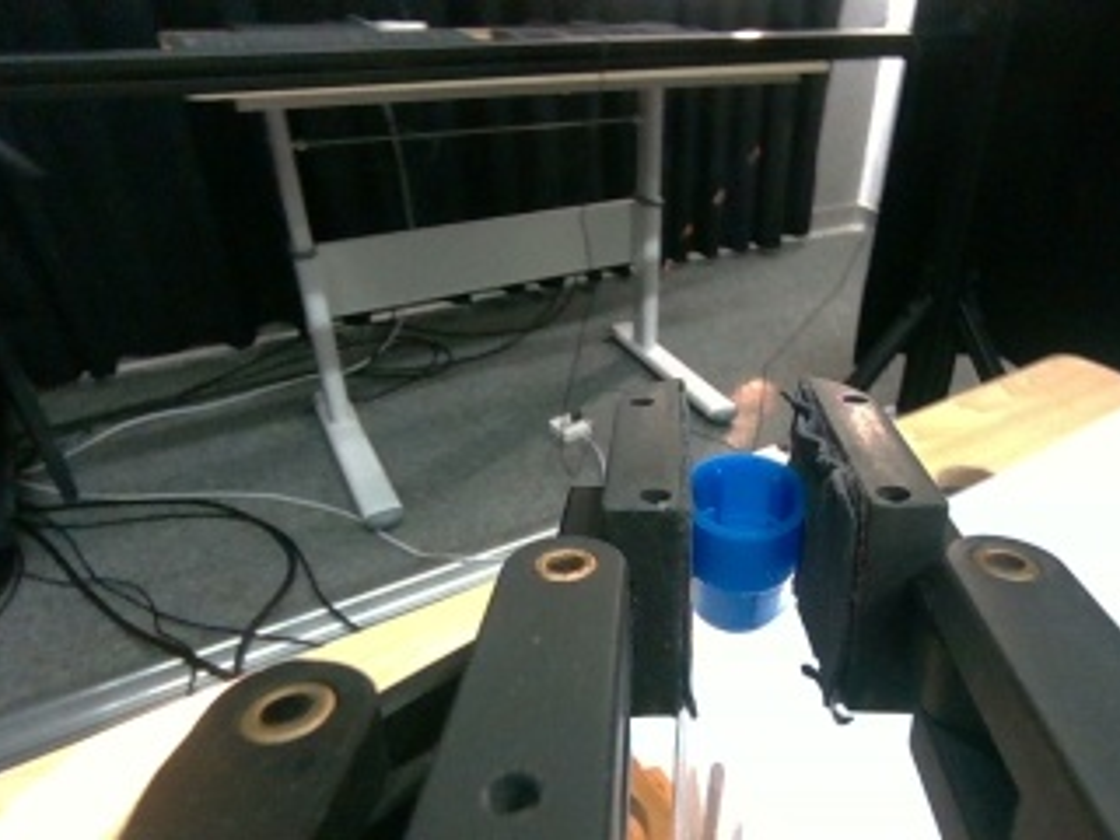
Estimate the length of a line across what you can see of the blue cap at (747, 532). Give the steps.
Physical span ≈ 2.2 cm
Edge pixels: (745, 452), (750, 630)
Span in pixels = √((750 - 745)² + (630 - 452)²) = 178 px
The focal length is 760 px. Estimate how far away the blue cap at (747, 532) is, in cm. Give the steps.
Depth = focal length × physical span / span in pixels = 760 × 2.2 / 178 = 9.4 cm
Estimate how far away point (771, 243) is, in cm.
264.0
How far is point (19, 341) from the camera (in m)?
1.600
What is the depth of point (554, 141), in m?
1.955
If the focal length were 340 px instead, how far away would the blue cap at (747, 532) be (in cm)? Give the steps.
Depth = focal length × physical span / span in pixels = 340 × 2.2 / 178 = 4.2 cm
